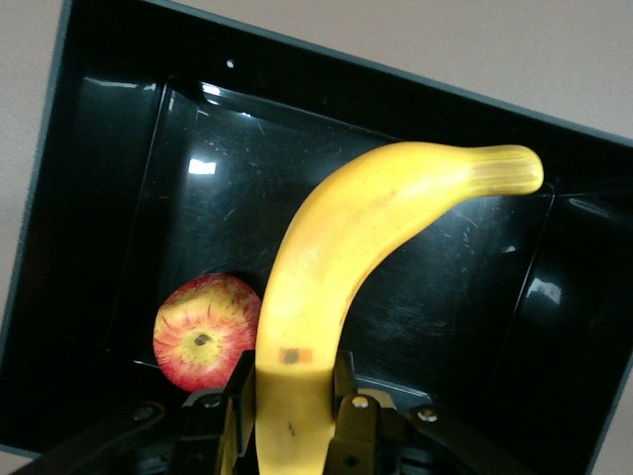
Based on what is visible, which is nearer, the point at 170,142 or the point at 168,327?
the point at 168,327

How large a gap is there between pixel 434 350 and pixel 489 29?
9.58 inches

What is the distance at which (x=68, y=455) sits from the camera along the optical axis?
92 millimetres

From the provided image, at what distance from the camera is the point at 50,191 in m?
0.196

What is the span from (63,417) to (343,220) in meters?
0.219

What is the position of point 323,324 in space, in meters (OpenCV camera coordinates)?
(0.001, 0.029, 0.134)

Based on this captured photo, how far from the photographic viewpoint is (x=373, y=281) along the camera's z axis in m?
0.294

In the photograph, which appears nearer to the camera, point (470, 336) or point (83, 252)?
point (83, 252)

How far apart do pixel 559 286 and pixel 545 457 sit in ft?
0.366

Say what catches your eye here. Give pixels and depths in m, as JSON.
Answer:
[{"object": "banana", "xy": [375, 218], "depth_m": 0.131}, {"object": "box floor", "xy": [198, 228], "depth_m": 0.288}]

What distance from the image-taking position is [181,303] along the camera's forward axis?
0.758ft

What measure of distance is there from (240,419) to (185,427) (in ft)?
0.082

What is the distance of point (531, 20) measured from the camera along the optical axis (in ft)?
0.901

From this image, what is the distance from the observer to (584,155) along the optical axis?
22.2 cm

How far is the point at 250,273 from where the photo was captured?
29.2 centimetres

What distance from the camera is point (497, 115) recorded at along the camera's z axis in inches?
7.91

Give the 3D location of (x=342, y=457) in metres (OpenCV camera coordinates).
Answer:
(0.005, 0.049, 0.087)
